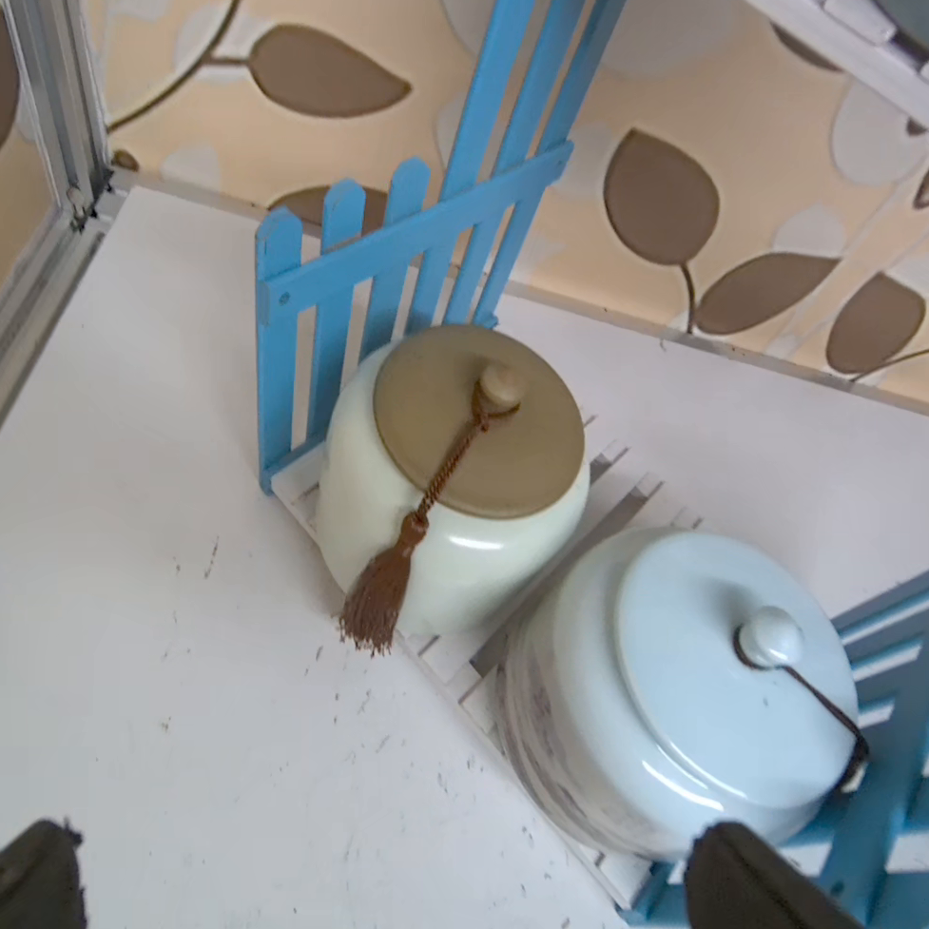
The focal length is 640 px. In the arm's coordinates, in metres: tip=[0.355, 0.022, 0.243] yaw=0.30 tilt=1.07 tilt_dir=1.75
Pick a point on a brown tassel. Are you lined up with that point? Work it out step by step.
Brown tassel: pixel (377, 596)
Spot straight below the gripper: (284, 912)
Offset right in the picture ≈ 0.027 m
Offset up in the picture ≈ 0.114 m
Picture right, in the arm's axes = (cos(yaw), sin(yaw)) = (cos(0.30), sin(0.30)) = (0.955, 0.296)
Picture up, in the arm's axes = (-sin(yaw), cos(yaw)) = (-0.296, 0.955)
Move = offset right * picture right + offset up * picture up = 0.027 * (0.955, 0.296) + 0.114 * (-0.296, 0.955) = (-0.008, 0.117) m
New position = tip + move = (0.355, 0.022) + (-0.008, 0.117) = (0.347, 0.139) m
Distance to move = sqrt((-0.008)^2 + 0.117^2) = 0.117 m
Lined up (within 0.02 m)? 0.117 >= 0.02, so no
